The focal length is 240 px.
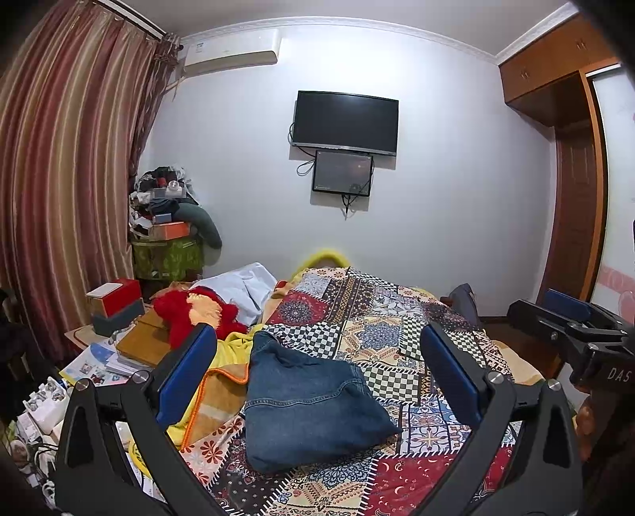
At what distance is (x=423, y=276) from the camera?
1776 millimetres

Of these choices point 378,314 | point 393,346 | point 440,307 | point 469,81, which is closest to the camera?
point 393,346

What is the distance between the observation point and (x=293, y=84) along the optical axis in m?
1.514

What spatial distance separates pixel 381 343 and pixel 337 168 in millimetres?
1282

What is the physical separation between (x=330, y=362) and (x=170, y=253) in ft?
4.475

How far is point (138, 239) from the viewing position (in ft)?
4.478

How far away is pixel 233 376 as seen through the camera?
0.397m

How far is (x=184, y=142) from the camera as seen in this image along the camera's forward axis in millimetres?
1673

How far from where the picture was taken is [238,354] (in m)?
0.524

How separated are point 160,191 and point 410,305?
1.708 meters

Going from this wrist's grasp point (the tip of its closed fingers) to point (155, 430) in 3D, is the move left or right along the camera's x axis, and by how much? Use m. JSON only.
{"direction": "left", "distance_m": 0.043}

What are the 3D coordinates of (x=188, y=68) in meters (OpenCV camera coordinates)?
(-1.114, -1.620, 1.422)

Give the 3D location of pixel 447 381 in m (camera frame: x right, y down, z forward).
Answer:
(0.052, 0.051, 0.079)

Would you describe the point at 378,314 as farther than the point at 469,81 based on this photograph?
No

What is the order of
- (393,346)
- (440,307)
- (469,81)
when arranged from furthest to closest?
1. (469,81)
2. (440,307)
3. (393,346)

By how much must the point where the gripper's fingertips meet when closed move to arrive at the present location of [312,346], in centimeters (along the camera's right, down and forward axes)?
(-1.2, 21.4, 50.1)

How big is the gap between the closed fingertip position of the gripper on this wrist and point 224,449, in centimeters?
39.5

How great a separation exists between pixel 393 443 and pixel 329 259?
1.516 metres

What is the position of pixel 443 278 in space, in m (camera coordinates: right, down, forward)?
(1.009, 0.189, 1.764)

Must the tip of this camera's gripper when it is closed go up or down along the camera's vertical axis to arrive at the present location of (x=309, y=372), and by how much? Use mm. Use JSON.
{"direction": "down", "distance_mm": 207}

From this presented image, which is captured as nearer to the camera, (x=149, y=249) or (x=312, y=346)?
(x=312, y=346)

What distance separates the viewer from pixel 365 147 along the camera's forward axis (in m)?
1.537

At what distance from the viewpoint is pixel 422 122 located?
1.497 meters

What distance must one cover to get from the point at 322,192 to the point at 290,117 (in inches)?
24.27

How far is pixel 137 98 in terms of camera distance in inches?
48.85

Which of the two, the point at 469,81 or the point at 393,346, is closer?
the point at 393,346

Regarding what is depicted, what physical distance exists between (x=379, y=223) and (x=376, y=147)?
54.6 centimetres
